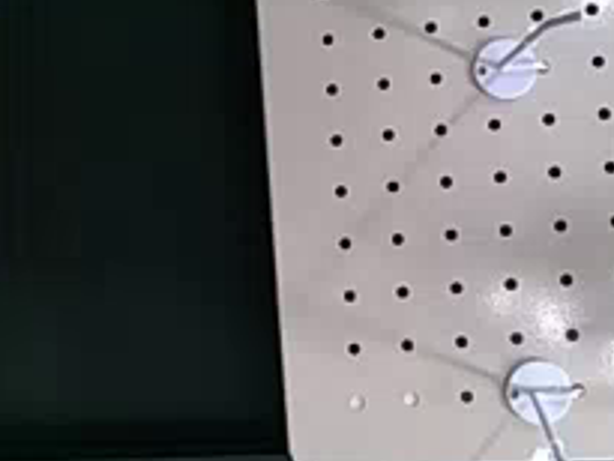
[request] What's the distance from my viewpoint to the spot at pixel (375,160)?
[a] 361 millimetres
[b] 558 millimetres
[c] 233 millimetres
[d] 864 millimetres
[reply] a
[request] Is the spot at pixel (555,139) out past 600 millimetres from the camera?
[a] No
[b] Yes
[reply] a
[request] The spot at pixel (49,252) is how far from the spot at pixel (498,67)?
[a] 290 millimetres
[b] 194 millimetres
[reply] a
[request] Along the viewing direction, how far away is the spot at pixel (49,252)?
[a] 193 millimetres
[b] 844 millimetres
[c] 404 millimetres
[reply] c
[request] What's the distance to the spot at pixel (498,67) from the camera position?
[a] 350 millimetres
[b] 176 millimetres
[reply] a
